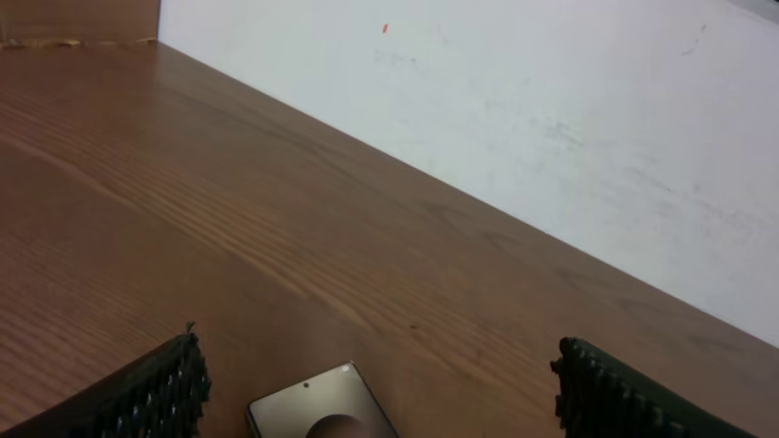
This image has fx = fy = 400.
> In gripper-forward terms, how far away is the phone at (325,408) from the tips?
about 9.7 centimeters
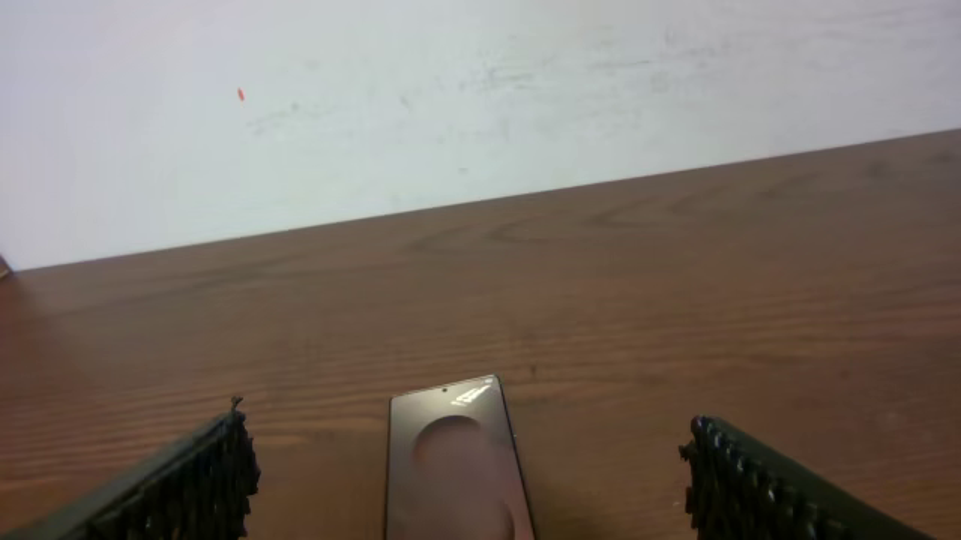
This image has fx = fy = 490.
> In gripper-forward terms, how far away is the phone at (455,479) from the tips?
about 12.8 centimeters
